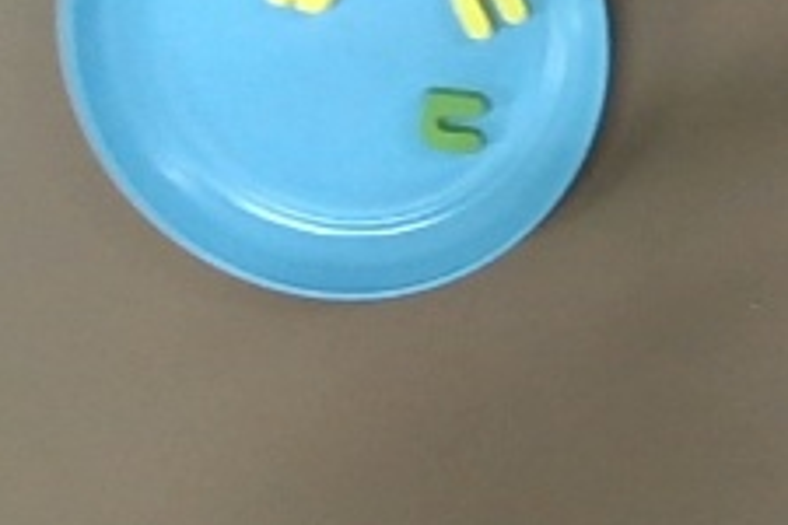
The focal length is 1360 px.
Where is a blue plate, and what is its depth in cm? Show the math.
Pixel: (334, 33)
Opposite edges: (61, 35), (607, 35)
Apparent span = 607 - 61 = 546 px
True span ~ 19.7 cm
Distance from the camera = focal length * true span / apparent span = 1360 * 19.7 / 546 = 49.1 cm
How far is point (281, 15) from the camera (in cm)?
50.3
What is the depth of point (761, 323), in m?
0.540
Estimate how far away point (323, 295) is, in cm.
51.6
